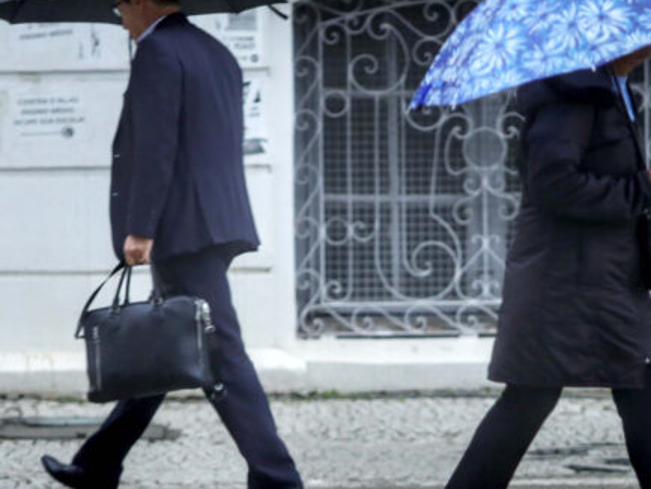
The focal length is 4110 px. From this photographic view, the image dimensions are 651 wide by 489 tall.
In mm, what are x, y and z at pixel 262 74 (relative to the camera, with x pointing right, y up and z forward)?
(-318, 857, 20741)

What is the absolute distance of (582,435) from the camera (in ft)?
59.9

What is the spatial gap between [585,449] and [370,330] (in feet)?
13.9

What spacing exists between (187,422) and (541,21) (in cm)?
918

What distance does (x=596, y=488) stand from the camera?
47.6 feet

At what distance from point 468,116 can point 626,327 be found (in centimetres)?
1080

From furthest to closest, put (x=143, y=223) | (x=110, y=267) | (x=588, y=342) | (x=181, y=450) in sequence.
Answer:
(x=110, y=267)
(x=181, y=450)
(x=143, y=223)
(x=588, y=342)

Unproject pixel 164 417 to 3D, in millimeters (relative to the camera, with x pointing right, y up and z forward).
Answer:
(-764, -821, 19517)

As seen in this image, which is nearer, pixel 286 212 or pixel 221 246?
pixel 221 246

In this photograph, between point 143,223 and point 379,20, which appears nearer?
point 143,223

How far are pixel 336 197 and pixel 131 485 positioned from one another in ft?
21.0

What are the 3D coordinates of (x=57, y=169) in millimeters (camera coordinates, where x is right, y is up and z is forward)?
(-1348, 379, 20745)

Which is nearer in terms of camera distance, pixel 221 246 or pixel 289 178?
pixel 221 246

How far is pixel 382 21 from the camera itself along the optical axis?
2134 centimetres

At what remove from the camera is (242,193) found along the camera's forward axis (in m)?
14.0

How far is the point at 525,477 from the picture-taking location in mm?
15631

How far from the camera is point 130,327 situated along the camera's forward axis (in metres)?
13.1

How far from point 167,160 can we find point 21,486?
2.18 meters

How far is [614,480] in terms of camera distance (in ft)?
49.6

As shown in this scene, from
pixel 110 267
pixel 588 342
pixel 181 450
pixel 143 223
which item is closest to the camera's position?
pixel 588 342

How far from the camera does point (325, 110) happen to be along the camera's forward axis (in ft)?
70.3

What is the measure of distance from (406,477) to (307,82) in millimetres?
5807

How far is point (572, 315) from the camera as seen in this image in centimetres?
1085
